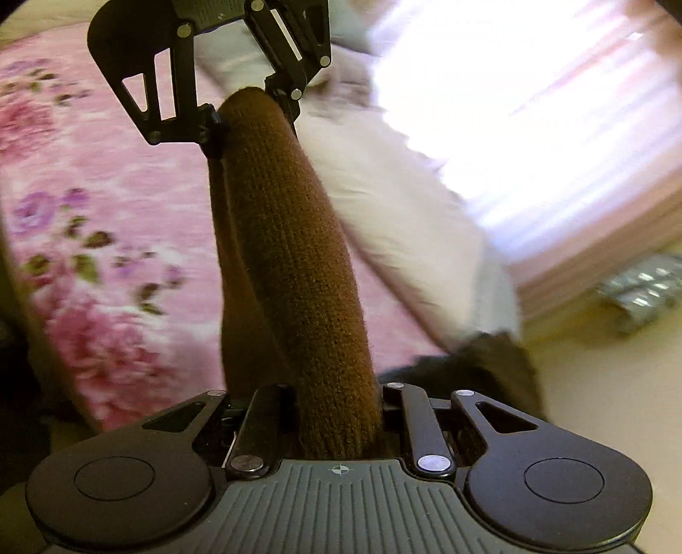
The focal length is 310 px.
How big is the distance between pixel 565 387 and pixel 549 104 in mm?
1746

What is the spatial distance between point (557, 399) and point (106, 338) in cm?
226.1

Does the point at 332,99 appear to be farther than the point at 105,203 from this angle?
Yes

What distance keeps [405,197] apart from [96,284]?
0.927 meters

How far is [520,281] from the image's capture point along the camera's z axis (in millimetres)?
1918

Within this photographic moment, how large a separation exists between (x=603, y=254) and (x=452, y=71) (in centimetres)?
139.3

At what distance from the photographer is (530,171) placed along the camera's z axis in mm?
1496

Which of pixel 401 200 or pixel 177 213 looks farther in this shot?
pixel 401 200

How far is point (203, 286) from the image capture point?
0.613 m

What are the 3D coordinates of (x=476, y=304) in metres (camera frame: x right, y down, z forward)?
(0.477, 0.041, 1.016)

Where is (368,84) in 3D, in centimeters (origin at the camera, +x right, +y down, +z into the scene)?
(12.3, -84.3, 107.0)

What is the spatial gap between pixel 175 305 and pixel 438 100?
1799mm

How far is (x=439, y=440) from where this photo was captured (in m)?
0.064

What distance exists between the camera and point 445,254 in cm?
101.9

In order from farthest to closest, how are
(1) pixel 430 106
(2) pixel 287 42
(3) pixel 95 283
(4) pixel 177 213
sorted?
1. (1) pixel 430 106
2. (4) pixel 177 213
3. (3) pixel 95 283
4. (2) pixel 287 42

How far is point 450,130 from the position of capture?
1641 mm

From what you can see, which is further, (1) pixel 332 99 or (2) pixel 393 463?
(1) pixel 332 99

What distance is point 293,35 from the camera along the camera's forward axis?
0.152 m

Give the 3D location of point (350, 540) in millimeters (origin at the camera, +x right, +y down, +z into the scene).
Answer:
(2, 38, 38)

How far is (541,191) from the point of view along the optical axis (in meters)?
1.521

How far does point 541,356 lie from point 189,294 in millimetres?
2485

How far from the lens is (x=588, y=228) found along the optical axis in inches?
56.92

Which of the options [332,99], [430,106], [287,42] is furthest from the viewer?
[430,106]
